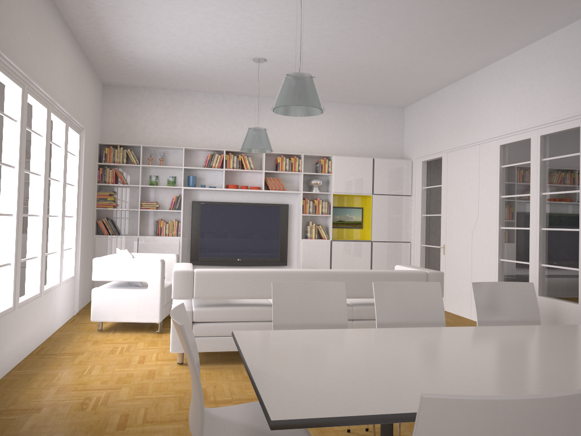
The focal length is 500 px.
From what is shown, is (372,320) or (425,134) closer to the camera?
(372,320)

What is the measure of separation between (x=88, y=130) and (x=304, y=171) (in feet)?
11.9

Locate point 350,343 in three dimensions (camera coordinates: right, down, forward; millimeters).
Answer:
(288, 655, 2417)

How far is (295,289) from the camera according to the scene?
3147 mm

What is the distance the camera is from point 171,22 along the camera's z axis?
564cm

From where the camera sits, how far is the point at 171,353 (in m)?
4.88

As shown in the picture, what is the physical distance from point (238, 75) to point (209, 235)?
2673 millimetres

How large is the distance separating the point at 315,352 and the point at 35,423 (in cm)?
205

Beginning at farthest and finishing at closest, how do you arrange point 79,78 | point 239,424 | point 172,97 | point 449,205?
1. point 172,97
2. point 449,205
3. point 79,78
4. point 239,424

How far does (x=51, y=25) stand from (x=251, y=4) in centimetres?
204

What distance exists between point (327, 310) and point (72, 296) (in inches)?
180

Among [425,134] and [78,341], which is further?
[425,134]

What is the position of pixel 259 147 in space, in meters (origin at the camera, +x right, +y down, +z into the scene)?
(-0.41, -0.79, 6.60)

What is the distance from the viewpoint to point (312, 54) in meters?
6.57

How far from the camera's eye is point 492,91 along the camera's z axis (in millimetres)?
6733

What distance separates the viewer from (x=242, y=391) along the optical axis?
384cm

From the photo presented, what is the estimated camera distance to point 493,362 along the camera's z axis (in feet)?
7.05

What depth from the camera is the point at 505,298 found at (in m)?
3.43

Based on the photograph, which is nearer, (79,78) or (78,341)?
(78,341)

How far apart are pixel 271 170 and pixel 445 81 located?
10.4 ft

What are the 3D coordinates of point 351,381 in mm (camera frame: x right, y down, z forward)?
(223, 636, 1835)

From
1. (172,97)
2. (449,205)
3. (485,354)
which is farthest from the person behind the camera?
(172,97)

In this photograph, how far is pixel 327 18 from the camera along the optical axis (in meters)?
5.41
